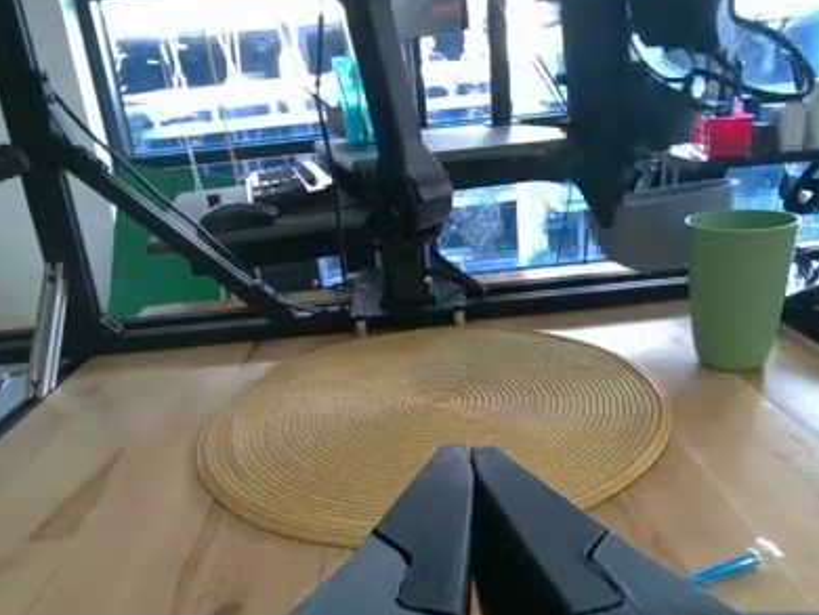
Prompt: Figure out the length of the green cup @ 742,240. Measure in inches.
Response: 5.4 inches.

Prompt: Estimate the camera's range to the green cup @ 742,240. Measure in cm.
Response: 52.1 centimeters.

